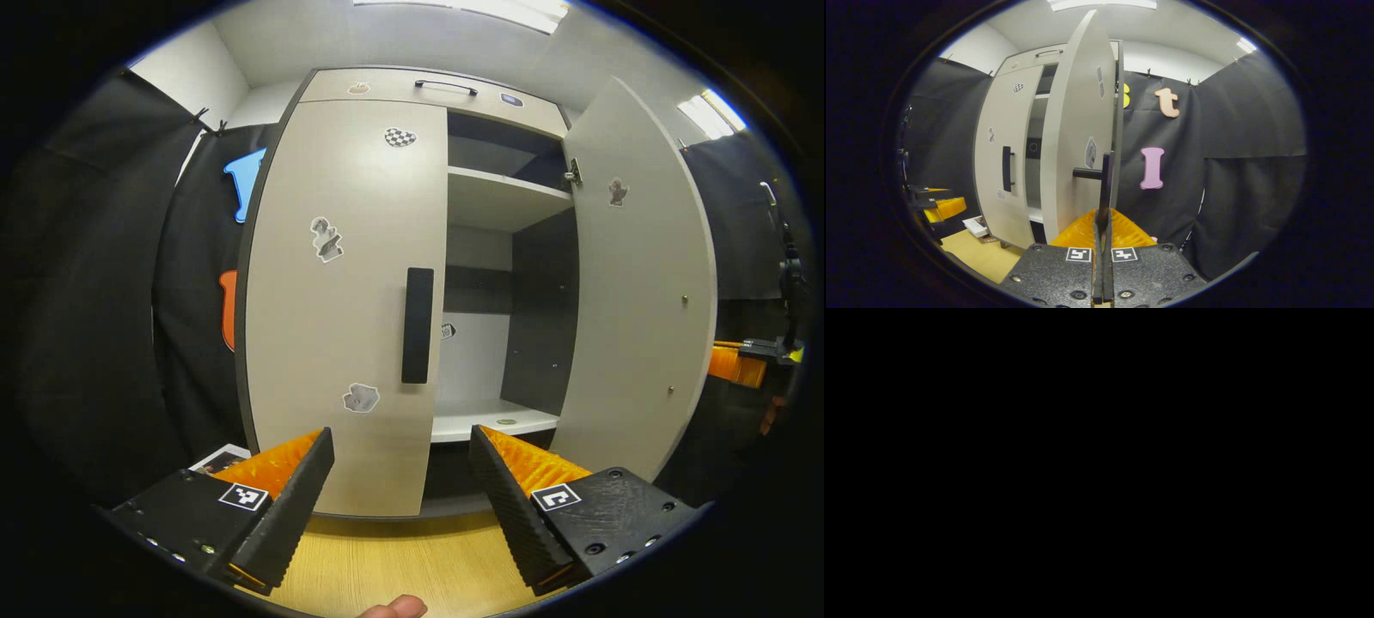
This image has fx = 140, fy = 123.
> What's the camera's distance to the point at (1141, 113) (cm)? Return JSON.
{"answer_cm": 88}
> I need the actual distance from the point at (1196, 105) to the point at (1126, 114), not the on-screen one. Answer in cm. Return JSON.
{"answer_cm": 60}
> what is distance of the point at (1163, 114) to the camera
Answer in cm. Return JSON.
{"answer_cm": 85}
